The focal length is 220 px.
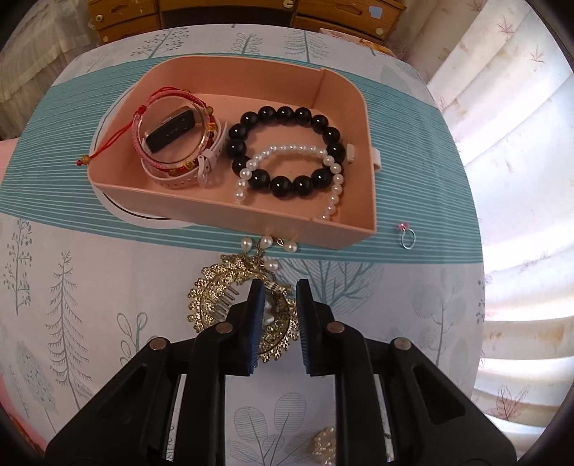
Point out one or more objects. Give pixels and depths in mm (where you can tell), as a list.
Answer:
- black bead bracelet [287, 151]
- pink jewelry box [230, 210]: 104 mm
- small pearl ornament [325, 445]
- white pearl bracelet [337, 179]
- small ring [408, 238]

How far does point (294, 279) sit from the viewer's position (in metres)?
0.138

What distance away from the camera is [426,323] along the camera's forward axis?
142 millimetres

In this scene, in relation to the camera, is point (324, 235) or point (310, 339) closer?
point (310, 339)

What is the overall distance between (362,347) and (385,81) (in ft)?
0.999

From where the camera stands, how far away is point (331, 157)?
0.471 ft

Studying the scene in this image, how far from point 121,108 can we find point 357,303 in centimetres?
21.4

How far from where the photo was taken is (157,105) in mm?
138

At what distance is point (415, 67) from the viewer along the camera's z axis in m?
0.455

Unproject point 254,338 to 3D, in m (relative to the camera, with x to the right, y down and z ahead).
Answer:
(-0.010, 0.042, 0.073)

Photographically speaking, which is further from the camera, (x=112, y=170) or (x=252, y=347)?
(x=112, y=170)

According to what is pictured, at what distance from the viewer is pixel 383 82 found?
22.3 cm

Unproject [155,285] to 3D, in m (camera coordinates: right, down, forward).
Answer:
(-0.082, 0.040, 0.123)

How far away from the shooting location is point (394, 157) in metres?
0.183

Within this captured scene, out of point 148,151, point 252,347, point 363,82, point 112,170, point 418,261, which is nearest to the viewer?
point 252,347

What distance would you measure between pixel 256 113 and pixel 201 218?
0.302 feet

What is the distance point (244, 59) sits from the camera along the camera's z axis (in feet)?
0.440

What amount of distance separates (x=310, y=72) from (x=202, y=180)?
0.117 m
